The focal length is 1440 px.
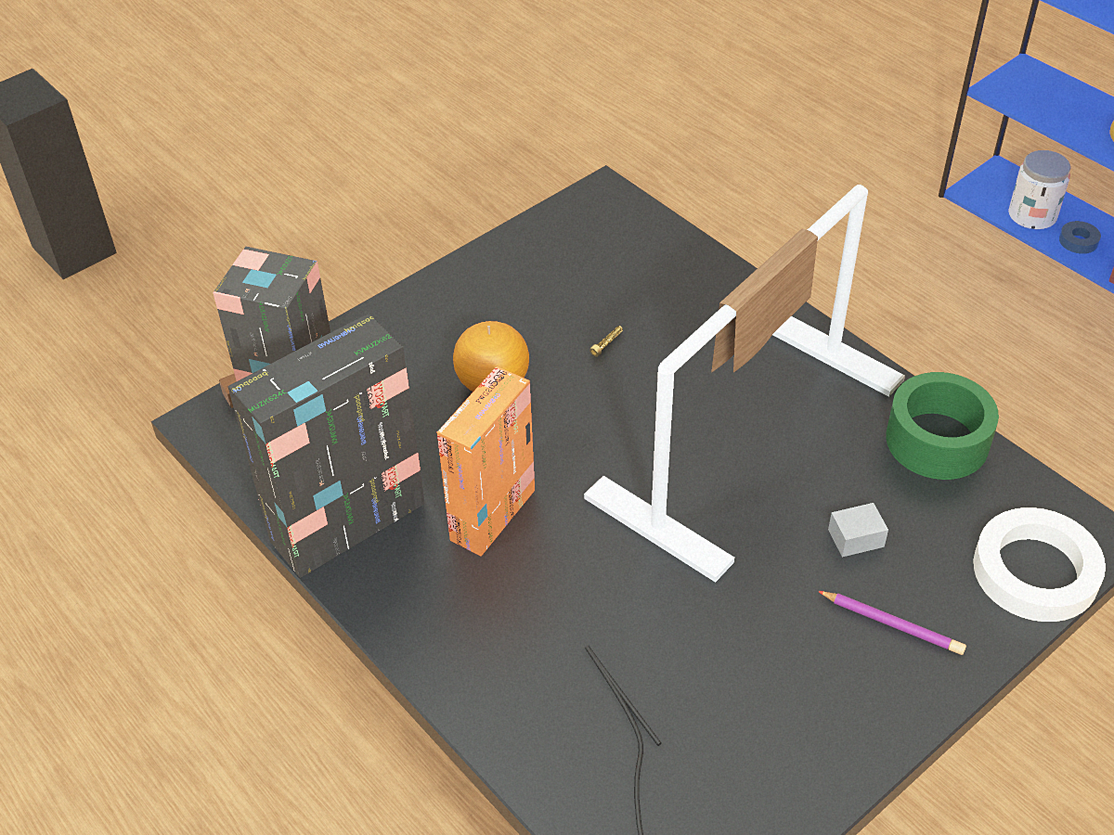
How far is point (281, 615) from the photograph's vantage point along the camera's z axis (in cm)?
211.8

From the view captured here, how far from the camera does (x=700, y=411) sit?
1.50 m

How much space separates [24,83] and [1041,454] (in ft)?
5.90

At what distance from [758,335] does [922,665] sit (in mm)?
333

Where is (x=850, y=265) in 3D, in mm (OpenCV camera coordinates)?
(297, -153, 1450)

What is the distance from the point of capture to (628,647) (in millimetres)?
1310

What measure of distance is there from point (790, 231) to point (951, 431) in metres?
1.25

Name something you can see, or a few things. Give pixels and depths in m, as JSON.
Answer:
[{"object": "block", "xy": [858, 530], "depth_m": 1.361}]

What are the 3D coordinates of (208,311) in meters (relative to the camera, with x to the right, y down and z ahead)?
(-0.622, -0.190, 2.563)

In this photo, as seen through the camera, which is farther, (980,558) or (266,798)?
(266,798)

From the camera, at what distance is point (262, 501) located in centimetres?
134.2

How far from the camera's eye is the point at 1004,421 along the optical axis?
2.35m

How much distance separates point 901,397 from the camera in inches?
56.96

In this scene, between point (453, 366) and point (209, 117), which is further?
point (209, 117)

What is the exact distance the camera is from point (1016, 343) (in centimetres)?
246.9

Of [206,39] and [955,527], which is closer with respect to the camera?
[955,527]

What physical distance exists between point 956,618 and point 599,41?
6.796ft

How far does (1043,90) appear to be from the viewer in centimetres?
255.9
